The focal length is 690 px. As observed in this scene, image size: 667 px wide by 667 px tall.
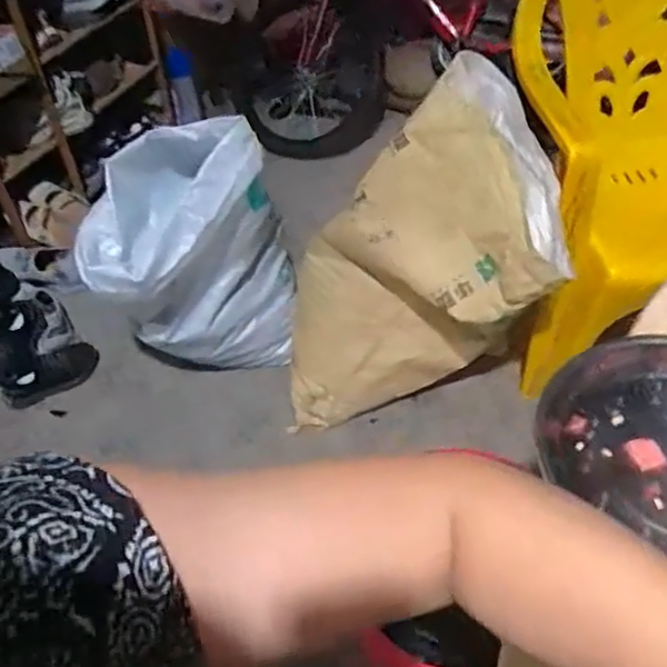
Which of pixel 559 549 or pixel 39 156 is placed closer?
pixel 559 549

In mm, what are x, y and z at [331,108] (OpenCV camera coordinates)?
(-5, -652, 1994)

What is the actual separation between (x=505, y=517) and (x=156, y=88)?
171.3cm

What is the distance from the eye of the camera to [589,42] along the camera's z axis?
129.9 centimetres

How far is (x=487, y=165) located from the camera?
1070mm

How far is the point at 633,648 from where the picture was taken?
27.3 centimetres

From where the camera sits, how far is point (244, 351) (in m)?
1.36

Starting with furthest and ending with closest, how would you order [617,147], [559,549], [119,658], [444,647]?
[617,147], [444,647], [559,549], [119,658]

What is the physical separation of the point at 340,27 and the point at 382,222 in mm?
953

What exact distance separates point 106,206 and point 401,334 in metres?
0.56

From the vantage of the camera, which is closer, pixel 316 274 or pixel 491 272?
pixel 491 272

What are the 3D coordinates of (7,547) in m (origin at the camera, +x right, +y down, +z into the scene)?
(-0.104, 0.068, 0.219)

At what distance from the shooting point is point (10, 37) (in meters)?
1.24

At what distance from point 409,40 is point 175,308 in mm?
1108

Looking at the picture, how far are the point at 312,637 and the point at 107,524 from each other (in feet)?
0.36

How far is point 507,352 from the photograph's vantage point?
1465 millimetres

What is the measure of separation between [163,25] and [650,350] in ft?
4.95

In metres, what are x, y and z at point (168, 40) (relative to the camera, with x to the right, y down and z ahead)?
(-0.402, -0.713, 1.676)

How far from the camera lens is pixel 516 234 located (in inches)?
40.84

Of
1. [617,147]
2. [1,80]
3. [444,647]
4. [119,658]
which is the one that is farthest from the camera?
[617,147]

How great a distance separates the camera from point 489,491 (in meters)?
0.32

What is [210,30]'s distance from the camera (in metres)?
1.71
